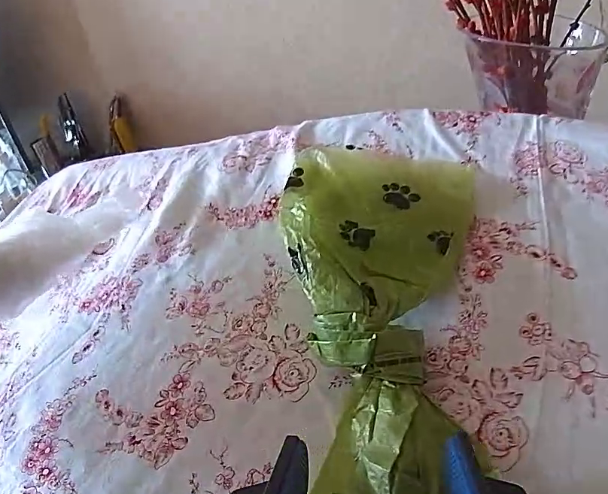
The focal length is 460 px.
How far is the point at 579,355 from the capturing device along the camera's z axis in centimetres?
14.0

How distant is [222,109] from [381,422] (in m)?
0.82

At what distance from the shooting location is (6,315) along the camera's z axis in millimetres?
199

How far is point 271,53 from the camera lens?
2.464ft

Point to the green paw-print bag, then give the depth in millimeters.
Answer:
(379, 234), 182 millimeters

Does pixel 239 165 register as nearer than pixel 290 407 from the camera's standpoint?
No

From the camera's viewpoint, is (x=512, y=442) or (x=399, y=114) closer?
(x=512, y=442)

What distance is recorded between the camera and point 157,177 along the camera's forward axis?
1.024 ft

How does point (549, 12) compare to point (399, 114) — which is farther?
point (549, 12)

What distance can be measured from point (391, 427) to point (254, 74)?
765mm

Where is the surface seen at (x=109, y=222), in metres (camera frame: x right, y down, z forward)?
(-0.131, -0.020, 0.294)

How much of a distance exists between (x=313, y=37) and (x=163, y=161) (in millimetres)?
478

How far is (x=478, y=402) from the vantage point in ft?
0.45

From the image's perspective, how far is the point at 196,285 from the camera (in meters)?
0.22

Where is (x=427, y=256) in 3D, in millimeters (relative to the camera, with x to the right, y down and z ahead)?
(49, 3, 180)

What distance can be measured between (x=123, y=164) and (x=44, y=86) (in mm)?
890

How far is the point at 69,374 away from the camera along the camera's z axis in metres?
0.20

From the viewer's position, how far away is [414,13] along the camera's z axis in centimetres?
61.2
